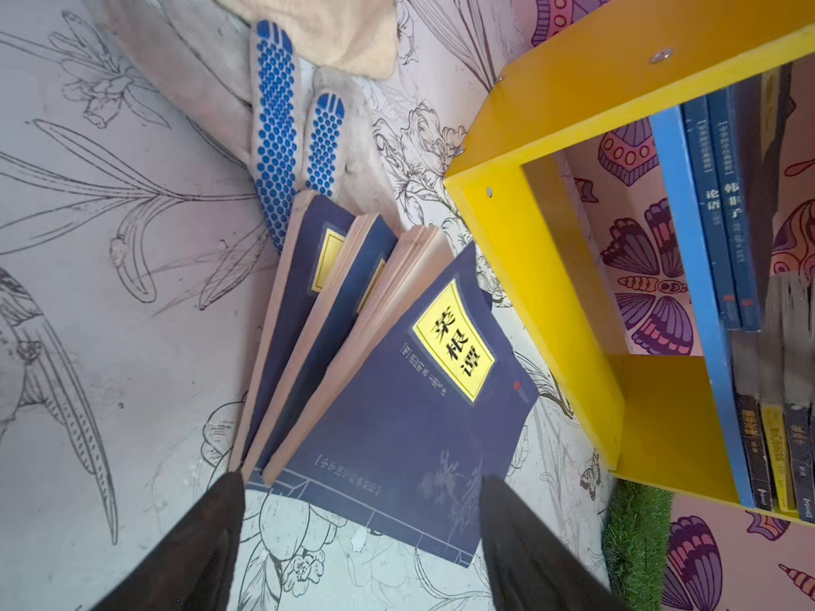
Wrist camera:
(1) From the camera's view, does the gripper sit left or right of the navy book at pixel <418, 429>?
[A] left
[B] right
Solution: [A] left
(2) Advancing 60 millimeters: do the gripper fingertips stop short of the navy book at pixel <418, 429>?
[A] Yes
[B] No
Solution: [A] Yes
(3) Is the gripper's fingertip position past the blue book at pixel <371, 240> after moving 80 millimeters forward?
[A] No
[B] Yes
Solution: [A] No
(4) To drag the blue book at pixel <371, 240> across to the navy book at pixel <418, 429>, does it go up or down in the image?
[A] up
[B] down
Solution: [B] down
